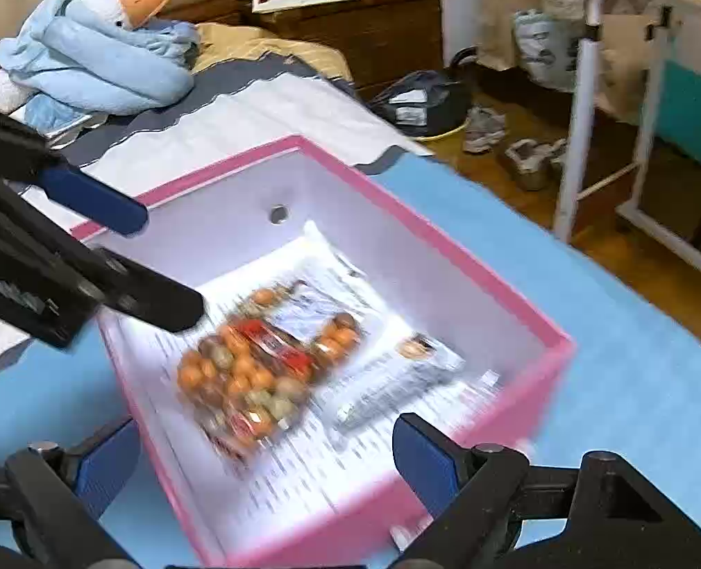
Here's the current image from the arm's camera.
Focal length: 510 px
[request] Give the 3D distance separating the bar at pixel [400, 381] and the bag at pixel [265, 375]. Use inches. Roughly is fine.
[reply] ~4 inches
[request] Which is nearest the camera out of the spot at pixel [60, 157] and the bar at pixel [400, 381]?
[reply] the spot at pixel [60, 157]
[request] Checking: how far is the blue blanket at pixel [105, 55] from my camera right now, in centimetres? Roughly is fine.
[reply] ~72 centimetres
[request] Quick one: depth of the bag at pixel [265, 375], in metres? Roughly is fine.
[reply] ~0.35 metres
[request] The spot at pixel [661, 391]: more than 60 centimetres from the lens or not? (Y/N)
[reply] N
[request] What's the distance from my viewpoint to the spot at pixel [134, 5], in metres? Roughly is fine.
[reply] ~0.79 metres
